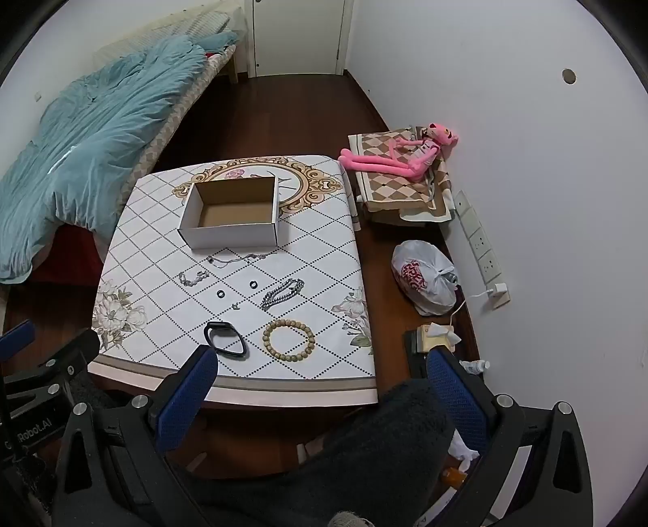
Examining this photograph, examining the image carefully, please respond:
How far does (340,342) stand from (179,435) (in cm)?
34.1

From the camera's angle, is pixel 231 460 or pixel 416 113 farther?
pixel 416 113

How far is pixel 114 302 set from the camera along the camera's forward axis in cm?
37.9

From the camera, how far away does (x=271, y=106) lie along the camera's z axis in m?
1.50

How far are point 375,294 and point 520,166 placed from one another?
0.67m

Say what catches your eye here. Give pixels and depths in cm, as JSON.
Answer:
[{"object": "white bag", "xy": [425, 278], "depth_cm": 75.5}, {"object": "pink toy", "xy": [418, 168], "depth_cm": 76.3}]

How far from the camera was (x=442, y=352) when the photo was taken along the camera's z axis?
95mm

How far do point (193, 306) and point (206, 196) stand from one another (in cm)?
23.5

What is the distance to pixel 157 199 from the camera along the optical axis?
49.8 cm

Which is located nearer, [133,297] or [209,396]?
[209,396]

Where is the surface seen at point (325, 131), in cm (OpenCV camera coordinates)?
(1.5, -89.9, 137.3)

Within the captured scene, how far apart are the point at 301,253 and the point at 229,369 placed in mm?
241

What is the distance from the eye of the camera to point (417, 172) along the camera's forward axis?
866 millimetres

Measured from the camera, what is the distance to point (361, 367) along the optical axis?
37.7 centimetres

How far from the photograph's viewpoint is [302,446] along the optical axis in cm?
62.2

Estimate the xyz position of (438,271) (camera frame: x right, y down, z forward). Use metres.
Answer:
(0.389, -0.013, 0.774)

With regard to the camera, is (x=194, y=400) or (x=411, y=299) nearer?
(x=194, y=400)

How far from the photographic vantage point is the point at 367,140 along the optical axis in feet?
3.22
